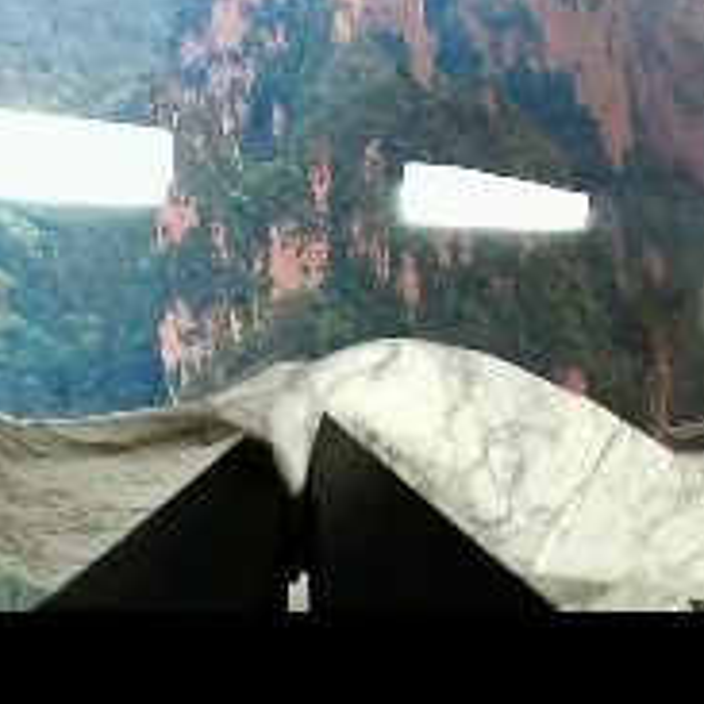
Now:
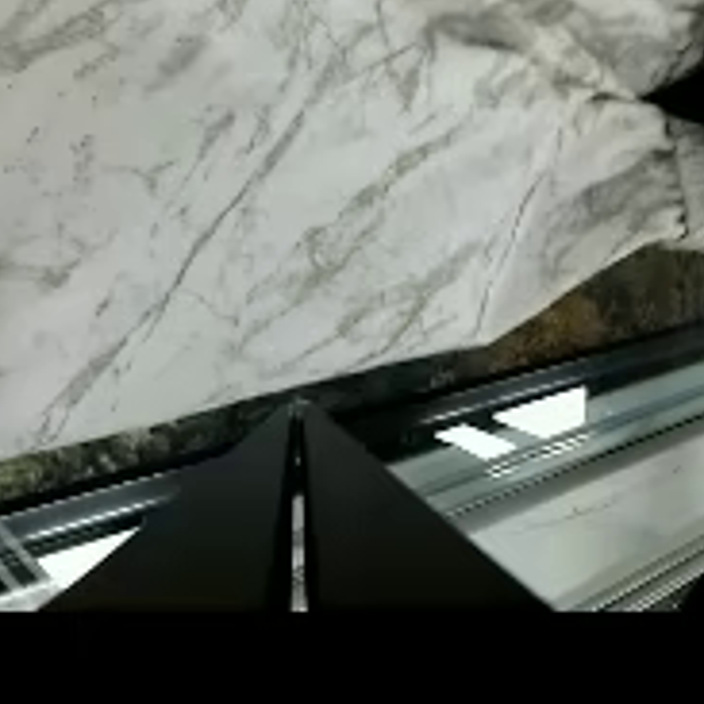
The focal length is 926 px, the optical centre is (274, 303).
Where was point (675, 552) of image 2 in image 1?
out of view
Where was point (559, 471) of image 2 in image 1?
out of view
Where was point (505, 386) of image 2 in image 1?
out of view
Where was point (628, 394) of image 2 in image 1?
out of view
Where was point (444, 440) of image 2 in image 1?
out of view
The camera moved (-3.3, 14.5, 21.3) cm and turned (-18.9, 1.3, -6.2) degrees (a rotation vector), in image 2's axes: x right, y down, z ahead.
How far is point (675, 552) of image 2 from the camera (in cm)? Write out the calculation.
Same point in image 1: out of view, so can't triangulate
Depth by eye ≈ 55.8 cm
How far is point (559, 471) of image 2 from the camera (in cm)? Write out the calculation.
Same point in image 1: out of view, so can't triangulate
Depth by eye ≈ 47.3 cm
